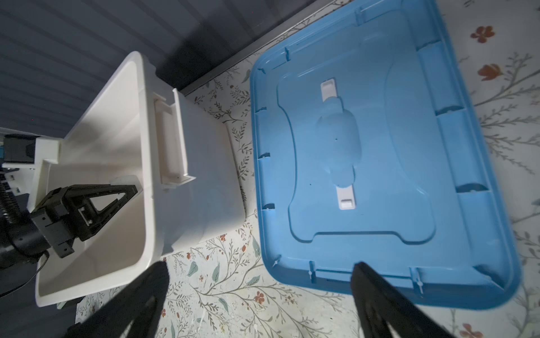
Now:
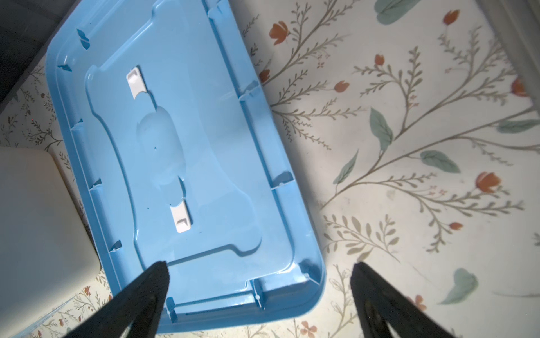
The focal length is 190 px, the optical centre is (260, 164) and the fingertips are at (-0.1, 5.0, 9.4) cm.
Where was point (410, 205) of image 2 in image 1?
out of view
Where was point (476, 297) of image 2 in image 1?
out of view
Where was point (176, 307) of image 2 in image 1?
[317, 271]
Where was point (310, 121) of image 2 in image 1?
[512, 146]
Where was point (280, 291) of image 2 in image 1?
[445, 286]
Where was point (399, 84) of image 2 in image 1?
out of view
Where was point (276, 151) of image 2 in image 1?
[469, 163]
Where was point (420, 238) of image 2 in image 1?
out of view
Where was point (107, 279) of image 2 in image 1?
[249, 232]
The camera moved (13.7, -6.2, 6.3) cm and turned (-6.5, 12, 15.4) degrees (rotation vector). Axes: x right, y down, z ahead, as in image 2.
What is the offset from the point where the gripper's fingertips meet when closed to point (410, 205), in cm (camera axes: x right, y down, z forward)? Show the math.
Match in image 1: out of view, so can't triangulate
Depth by eye ≈ 13.0 cm
Right of the camera = (x - centre x) × depth / focal length = (410 - 260) × 13.0 / 190 = 10.3 cm
Down from the camera = (y - centre y) × depth / focal length = (205 - 164) × 13.0 / 190 = 2.8 cm
From the fingertips = (right, down, depth) - fingertips = (10.3, 2.8, 13.0) - (-0.1, 5.0, 9.4) = (10.4, -2.2, 3.6) cm
Between the fingers? no
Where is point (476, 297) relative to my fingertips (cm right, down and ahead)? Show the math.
Match in image 1: out of view, so can't triangulate
Depth by eye ≈ 12.1 cm
Right of the camera ≈ 13.9 cm
Down from the camera ≈ 8.0 cm
From the fingertips = (right, down, depth) - fingertips = (13.9, 8.0, 12.1) - (-0.1, 5.0, 9.4) = (14.0, 3.0, 2.7) cm
Between the fingers? no
